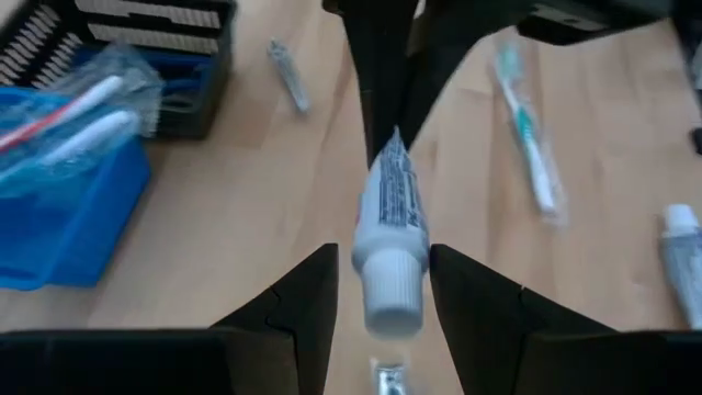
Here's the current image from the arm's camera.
How far away from the viewer does point (x=245, y=322) sit? -> 2.4 inches.
How far away from the viewer does point (x=475, y=304) sit? -> 2.9 inches.
How far away from the viewer does point (x=415, y=214) sit? -> 4.5 inches.
How far away from the viewer does point (x=501, y=322) sit? -> 2.5 inches.
How far away from the viewer does point (x=348, y=262) sit? -> 9.5 inches.
How far away from the viewer does point (x=484, y=77) sit? -> 12.9 inches.
